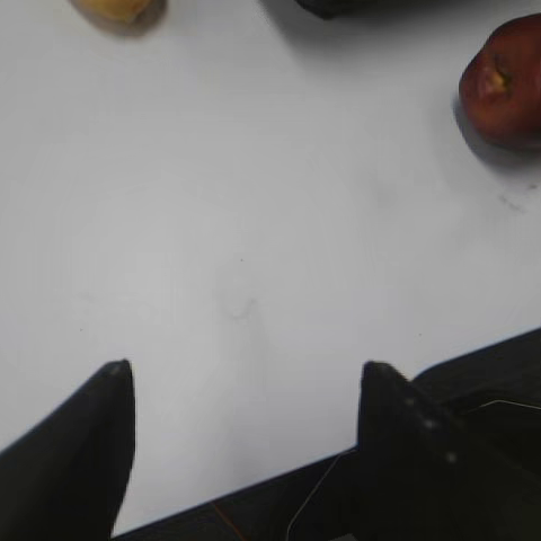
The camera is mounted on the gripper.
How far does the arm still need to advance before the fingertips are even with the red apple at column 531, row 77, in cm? 19.2
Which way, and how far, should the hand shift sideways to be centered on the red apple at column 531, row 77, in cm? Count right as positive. 14.5
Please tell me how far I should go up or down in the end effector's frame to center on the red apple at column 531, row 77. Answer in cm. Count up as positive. 5.4
